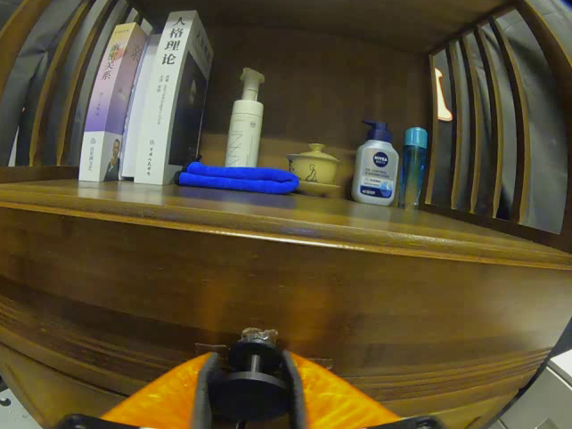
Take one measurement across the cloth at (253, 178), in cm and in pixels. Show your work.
Physical size ≈ 13.5 cm
Edge pixels: (180, 172), (298, 183)
Size in the image = √((298 − 180)² + (183 − 172)²) = 119 px
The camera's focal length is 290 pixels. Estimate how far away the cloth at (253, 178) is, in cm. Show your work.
Depth = focal length × physical size / size in the image = 290 × 13.5 / 119 = 32.9 cm
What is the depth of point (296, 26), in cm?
38.6
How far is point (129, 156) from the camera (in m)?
0.307
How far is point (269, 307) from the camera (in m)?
0.139
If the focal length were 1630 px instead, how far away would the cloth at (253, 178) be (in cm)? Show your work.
Depth = focal length × physical size / size in the image = 1630 × 13.5 / 119 = 184.9 cm
